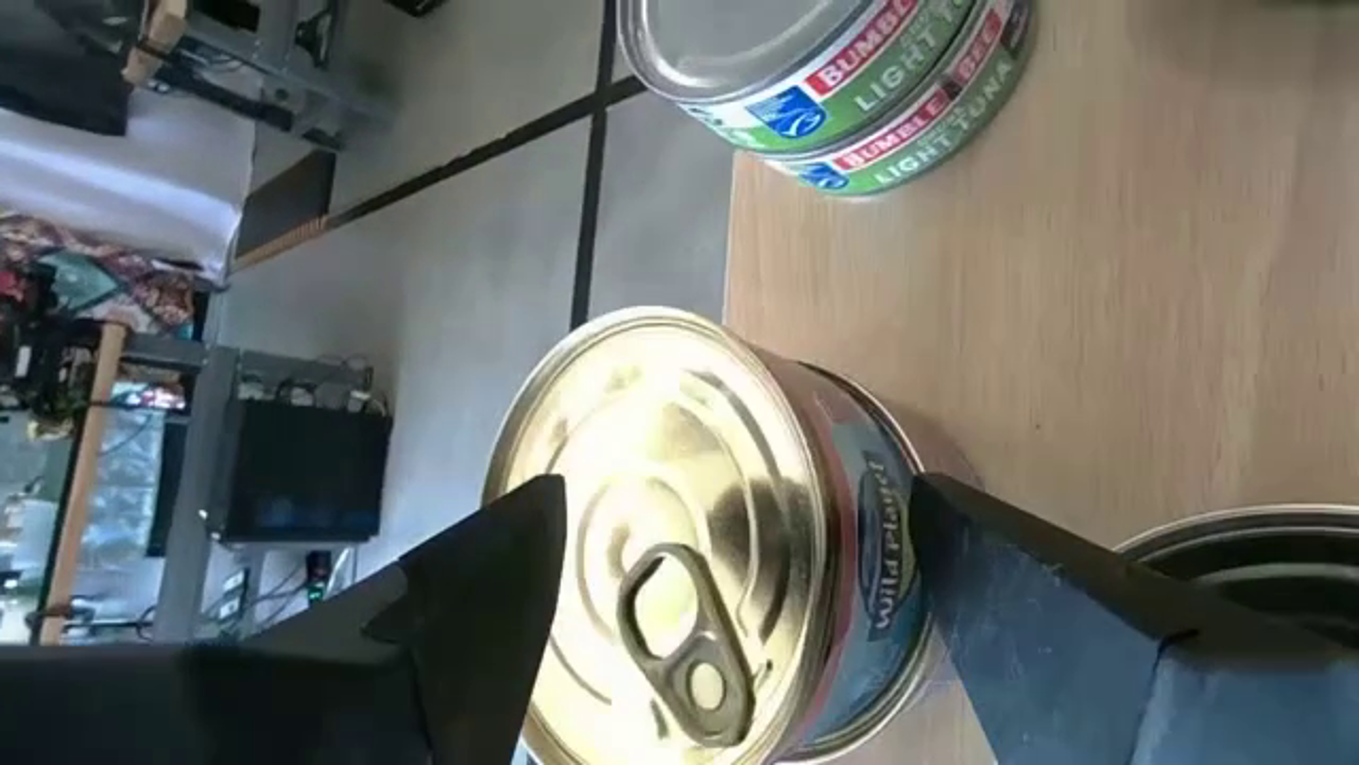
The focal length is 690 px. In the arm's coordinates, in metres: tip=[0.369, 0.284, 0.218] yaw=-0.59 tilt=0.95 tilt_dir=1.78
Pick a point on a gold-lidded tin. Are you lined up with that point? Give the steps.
Gold-lidded tin: pixel (701, 574)
Spot straight below the gripper: (747, 509)
Error right in the picture: about -0.004 m
Error up in the picture: about -0.010 m
Picture right, in the arm's axes = (cos(yaw), sin(yaw)) = (cos(-0.59), sin(-0.59)) = (0.831, -0.556)
Picture up, in the arm's axes = (-sin(yaw), cos(yaw)) = (0.556, 0.831)
Move = error right * picture right + error up * picture up = -0.004 * (0.831, -0.556) + (-0.010) * (0.556, 0.831) = (-0.009, -0.006) m
Goal = tip + move = (0.369, 0.284) + (-0.009, -0.006) = (0.360, 0.278) m
Length of the move = sqrt((-0.009)^2 + (-0.006)^2) = 0.011 m
Lined up (within 0.02 m)? 0.011 < 0.02, so yes
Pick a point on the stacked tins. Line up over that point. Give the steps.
Stacked tins: pixel (850, 77)
Spot straight below the gripper: (747, 509)
Error right in the picture: about 0.009 m
Error up in the picture: about 0.090 m
Picture right, in the arm's axes = (cos(yaw), sin(yaw)) = (cos(-0.59), sin(-0.59)) = (0.831, -0.556)
Picture up, in the arm's axes = (-sin(yaw), cos(yaw)) = (0.556, 0.831)
Move = error right * picture right + error up * picture up = 0.009 * (0.831, -0.556) + 0.090 * (0.556, 0.831) = (0.058, 0.070) m
Goal = tip + move = (0.369, 0.284) + (0.058, 0.070) = (0.427, 0.354) m
Length of the move = sqrt(0.058^2 + 0.070^2) = 0.091 m
Lined up before moving (within 0.02 m)? 0.091 >= 0.02, so no
